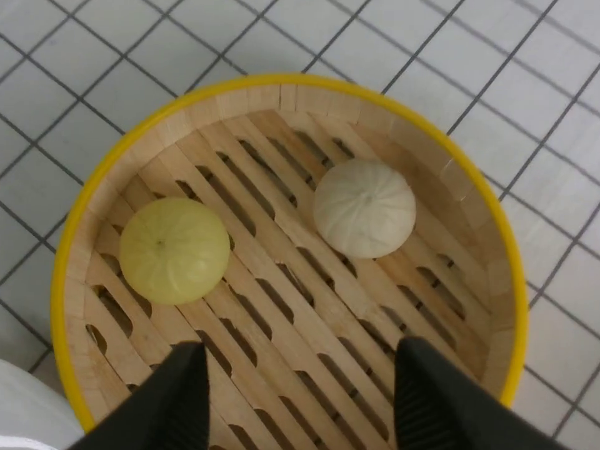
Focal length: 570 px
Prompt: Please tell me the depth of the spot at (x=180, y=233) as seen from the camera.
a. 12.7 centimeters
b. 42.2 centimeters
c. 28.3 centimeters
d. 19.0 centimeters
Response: c. 28.3 centimeters

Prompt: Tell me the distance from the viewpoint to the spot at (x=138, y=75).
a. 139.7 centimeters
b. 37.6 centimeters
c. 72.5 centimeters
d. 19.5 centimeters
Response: b. 37.6 centimeters

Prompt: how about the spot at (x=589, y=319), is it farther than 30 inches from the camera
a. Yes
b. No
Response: b. No

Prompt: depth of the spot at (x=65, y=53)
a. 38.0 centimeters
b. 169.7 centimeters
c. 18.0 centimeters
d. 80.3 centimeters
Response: a. 38.0 centimeters

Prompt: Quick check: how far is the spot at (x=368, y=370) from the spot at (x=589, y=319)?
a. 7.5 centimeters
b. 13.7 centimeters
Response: b. 13.7 centimeters

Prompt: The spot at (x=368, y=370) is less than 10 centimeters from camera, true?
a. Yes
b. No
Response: b. No

